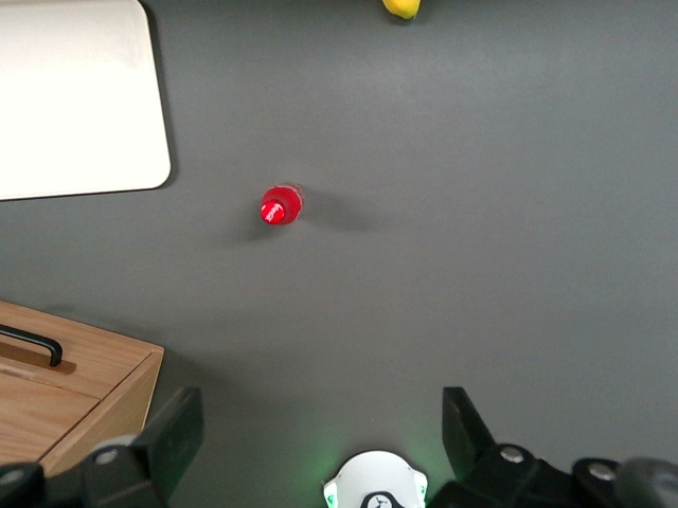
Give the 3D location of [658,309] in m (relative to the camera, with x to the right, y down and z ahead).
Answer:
(0.532, 0.093, 0.683)

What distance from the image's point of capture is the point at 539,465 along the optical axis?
92 mm

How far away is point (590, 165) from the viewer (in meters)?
0.62

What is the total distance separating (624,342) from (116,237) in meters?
0.85

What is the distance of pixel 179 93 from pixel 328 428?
0.59 m

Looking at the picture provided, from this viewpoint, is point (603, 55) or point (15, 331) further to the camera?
point (603, 55)

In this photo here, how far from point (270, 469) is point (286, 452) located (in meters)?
0.04

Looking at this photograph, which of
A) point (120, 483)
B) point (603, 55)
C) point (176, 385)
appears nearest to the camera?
point (120, 483)

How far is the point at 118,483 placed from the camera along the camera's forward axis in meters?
0.09

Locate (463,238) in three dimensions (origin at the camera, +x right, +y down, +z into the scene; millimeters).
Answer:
(189, -25, 646)

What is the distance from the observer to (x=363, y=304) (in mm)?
664

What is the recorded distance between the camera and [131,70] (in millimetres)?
572

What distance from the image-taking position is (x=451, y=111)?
602 mm

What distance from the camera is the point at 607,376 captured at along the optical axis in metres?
0.71

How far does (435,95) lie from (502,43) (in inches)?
4.65

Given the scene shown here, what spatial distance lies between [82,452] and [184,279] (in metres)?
0.26

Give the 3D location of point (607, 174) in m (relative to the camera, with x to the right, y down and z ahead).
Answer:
(0.409, -0.125, 0.628)

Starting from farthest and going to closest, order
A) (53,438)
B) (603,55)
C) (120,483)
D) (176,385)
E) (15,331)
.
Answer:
(176,385)
(603,55)
(15,331)
(53,438)
(120,483)

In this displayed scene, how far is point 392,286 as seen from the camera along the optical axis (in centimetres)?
65.9

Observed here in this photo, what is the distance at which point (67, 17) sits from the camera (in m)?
0.56

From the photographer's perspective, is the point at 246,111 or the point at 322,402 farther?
the point at 322,402

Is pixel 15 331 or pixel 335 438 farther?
pixel 335 438

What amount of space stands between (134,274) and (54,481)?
594mm
